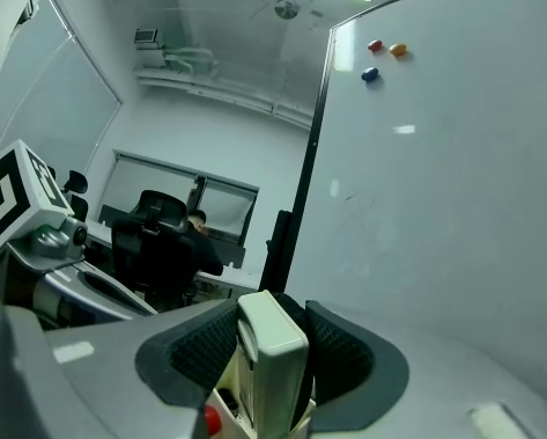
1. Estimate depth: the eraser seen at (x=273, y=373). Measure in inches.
Its depth is about 3 inches.
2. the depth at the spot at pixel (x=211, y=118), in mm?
Around 2134 millimeters.
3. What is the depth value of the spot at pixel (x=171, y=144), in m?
Maybe 2.05 meters.
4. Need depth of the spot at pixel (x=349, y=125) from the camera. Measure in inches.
Depth: 9 inches.
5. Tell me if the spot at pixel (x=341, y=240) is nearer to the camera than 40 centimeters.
yes
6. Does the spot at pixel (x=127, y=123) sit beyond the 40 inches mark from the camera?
yes
